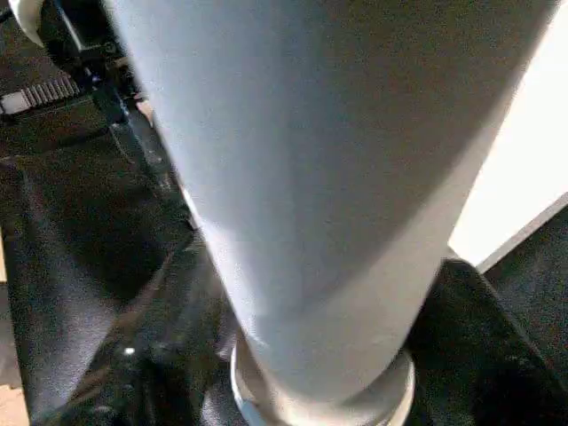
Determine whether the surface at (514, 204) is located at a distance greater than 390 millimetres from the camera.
No.

